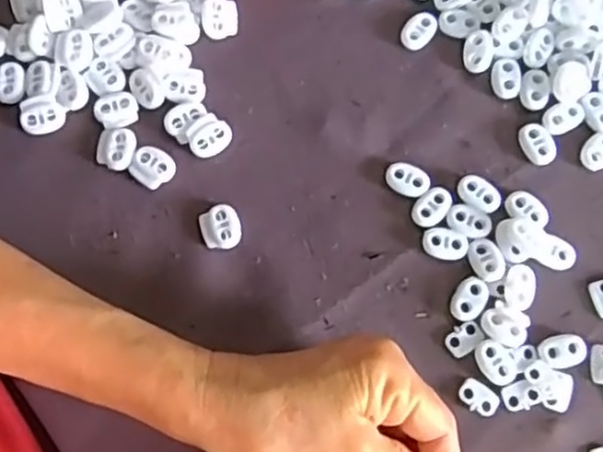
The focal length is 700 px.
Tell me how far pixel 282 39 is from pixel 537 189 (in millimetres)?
157

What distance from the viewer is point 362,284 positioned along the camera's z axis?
1.127ft

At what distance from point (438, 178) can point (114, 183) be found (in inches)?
6.52

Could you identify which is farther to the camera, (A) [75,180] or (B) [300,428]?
(A) [75,180]

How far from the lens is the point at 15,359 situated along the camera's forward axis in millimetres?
274

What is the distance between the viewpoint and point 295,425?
0.262m

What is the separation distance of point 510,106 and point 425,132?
0.049 meters

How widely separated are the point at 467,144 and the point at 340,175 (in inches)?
2.71

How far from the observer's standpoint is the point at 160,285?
34.2 cm

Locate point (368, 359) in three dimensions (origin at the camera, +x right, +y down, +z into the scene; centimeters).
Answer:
(2.7, 5.3, 27.7)

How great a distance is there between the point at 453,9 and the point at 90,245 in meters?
0.229

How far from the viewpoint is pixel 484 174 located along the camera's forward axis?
0.360 m

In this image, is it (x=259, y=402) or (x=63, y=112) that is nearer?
(x=259, y=402)

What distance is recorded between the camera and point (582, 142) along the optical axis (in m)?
0.365

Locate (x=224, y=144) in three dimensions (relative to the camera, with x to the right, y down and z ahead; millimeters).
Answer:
(-40, -42, 359)

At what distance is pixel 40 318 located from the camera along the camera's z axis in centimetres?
26.7

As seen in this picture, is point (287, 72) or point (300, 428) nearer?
point (300, 428)

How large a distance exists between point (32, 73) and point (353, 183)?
0.177 metres

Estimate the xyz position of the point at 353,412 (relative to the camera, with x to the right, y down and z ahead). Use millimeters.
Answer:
(20, 71, 266)

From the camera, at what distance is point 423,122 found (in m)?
0.367

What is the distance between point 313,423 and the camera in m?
0.262
